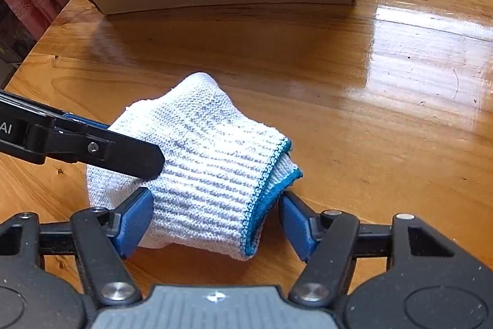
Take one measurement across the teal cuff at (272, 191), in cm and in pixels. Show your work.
True size ≈ 4.4 cm
Edges: (240, 250), (290, 159)
Apparent size = sqrt((290 - 240)^2 + (250 - 159)^2) = 104 px
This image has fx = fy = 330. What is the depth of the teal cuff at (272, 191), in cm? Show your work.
Depth = focal length * true size / apparent size = 330 * 4.4 / 104 = 14.0 cm
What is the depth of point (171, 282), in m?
0.172
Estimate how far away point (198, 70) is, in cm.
25.2
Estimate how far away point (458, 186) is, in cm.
13.3
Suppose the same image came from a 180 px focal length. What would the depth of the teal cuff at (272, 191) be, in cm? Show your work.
Depth = focal length * true size / apparent size = 180 * 4.4 / 104 = 7.6 cm
